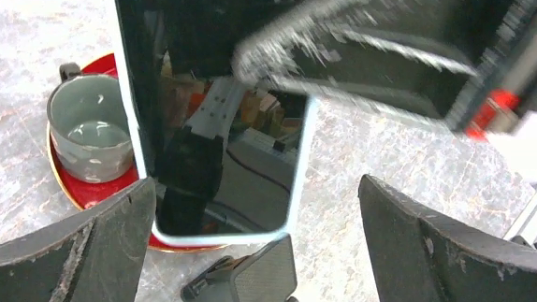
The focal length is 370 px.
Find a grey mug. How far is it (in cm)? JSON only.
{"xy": [84, 107], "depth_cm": 38.8}
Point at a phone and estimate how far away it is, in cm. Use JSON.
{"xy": [222, 143], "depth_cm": 16.4}
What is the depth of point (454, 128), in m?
0.128
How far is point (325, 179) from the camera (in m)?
0.534
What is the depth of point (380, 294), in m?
0.125
